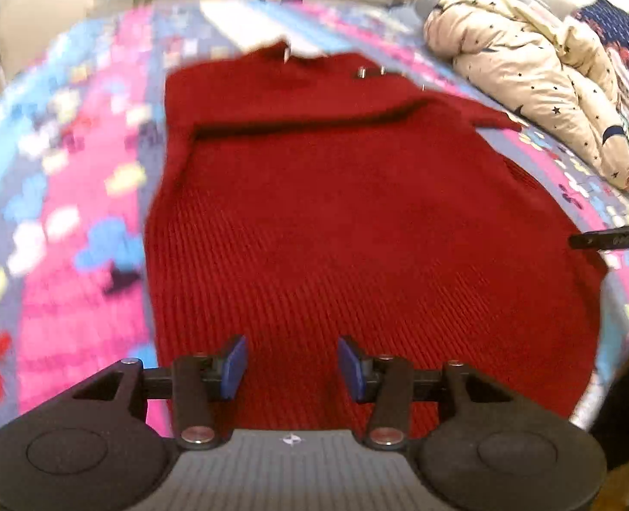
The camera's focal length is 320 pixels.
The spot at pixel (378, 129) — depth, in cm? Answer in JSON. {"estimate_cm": 38.4}
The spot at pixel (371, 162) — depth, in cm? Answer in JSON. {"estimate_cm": 33.5}
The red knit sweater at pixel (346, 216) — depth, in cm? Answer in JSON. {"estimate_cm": 27.5}
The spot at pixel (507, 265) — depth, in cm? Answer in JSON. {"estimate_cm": 27.3}
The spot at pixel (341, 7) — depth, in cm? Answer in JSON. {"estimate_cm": 127.2}
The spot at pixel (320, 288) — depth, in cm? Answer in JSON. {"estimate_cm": 22.1}
